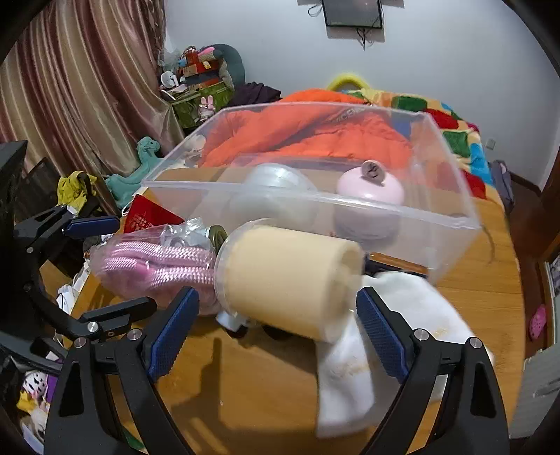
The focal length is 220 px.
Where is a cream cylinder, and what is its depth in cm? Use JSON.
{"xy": [296, 281], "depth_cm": 9.1}
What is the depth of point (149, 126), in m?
1.465
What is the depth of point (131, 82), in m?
1.142
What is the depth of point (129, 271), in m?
0.125
